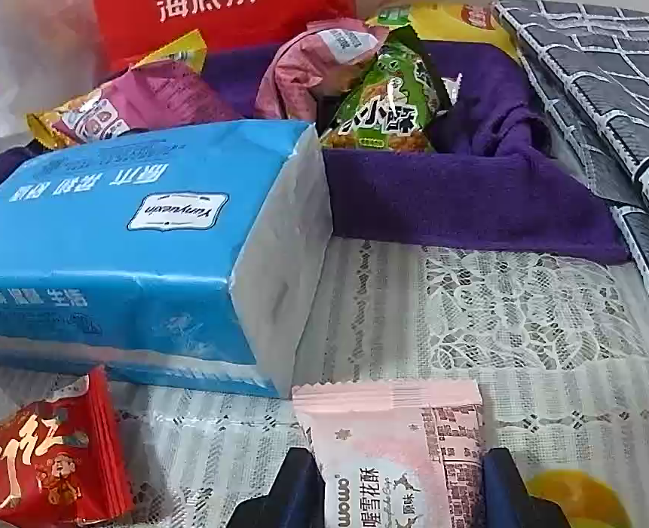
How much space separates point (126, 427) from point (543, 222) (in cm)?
17.4

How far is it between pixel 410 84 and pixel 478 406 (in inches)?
6.22

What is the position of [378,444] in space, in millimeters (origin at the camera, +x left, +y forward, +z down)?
(-13, 108, 44)

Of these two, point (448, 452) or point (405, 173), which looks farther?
point (405, 173)

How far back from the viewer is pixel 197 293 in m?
0.106

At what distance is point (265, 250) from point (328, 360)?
1.86 inches

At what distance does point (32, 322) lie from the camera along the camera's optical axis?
0.444 ft

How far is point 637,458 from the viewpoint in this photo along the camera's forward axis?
10.4 cm

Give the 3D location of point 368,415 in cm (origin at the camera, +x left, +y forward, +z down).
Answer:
(-1.1, 11.6, 3.9)

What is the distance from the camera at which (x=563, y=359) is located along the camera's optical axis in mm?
136

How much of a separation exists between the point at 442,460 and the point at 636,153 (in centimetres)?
14.9

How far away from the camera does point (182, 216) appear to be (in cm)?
12.1

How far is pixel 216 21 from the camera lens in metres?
0.352

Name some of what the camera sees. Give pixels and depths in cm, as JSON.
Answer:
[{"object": "purple towel-lined basket", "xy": [464, 198], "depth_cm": 17.3}, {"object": "pale pink snack packet", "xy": [390, 516], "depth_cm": 9.4}, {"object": "blue tissue pack", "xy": [124, 252], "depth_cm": 11.6}]

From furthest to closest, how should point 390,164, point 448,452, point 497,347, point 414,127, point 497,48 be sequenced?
1. point 497,48
2. point 414,127
3. point 390,164
4. point 497,347
5. point 448,452

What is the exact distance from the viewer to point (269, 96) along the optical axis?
26.1 centimetres

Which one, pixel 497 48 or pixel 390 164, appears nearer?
pixel 390 164

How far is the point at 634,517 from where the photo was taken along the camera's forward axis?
91mm
